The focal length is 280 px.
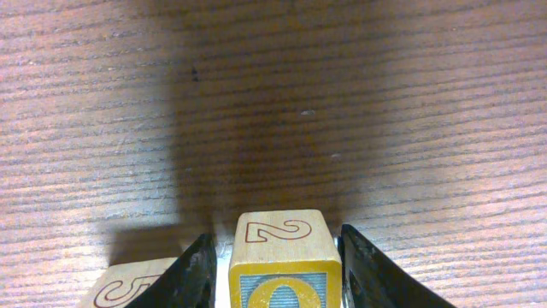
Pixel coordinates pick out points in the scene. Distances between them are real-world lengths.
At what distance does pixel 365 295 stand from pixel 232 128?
64 mm

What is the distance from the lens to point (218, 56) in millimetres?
88

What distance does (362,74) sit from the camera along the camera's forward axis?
0.296 ft

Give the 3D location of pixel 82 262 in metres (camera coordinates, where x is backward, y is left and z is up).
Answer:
(-0.104, 0.072, -0.042)

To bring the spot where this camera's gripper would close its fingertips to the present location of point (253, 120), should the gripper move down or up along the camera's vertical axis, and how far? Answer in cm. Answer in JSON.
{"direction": "up", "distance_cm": 4.6}

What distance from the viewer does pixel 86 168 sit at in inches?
3.79

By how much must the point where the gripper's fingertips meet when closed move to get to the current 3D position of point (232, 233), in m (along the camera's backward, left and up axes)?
(-0.008, 0.014, 0.005)

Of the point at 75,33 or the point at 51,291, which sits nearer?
the point at 75,33

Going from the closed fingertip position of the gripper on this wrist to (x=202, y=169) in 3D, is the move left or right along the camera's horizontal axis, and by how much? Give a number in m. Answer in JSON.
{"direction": "left", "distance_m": 0.024}

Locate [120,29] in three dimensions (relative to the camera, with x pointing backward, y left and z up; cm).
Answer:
(-8.6, 4.7, 3.9)

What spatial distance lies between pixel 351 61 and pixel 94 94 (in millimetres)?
85

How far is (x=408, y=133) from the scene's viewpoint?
0.311 ft

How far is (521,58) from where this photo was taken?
0.294ft

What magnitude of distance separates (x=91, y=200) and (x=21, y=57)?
5.1 centimetres

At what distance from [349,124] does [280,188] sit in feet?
0.11

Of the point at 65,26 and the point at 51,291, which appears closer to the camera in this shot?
the point at 65,26

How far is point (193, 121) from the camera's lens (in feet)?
0.30

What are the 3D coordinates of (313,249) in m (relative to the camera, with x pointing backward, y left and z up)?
(-0.078, -0.012, -0.027)

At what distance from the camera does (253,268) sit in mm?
74

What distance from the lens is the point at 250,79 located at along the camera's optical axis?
3.55 inches

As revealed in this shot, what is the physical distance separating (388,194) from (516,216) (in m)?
0.05

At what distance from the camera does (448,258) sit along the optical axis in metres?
0.11

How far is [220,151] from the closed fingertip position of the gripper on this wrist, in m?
0.04

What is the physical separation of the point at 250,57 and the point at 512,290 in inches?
5.31
